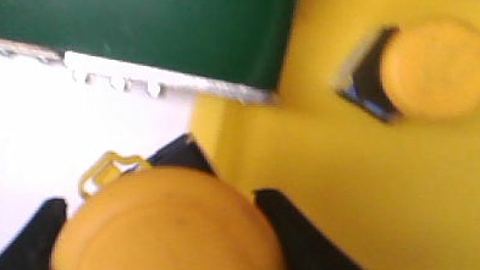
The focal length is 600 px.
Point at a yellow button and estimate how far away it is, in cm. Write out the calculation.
Location: (439, 64)
Edge pixels: (438, 20), (438, 119)
Apparent size = 119 − 20 = 99 px
Physical size ≈ 3.4 cm
Depth = focal length × physical size / apparent size = 600 × 3.4 / 99 = 20.6 cm
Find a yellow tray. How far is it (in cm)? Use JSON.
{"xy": [439, 208], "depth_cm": 27.7}
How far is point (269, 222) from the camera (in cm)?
9.9
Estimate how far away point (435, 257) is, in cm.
27.6
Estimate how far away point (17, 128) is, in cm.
29.2
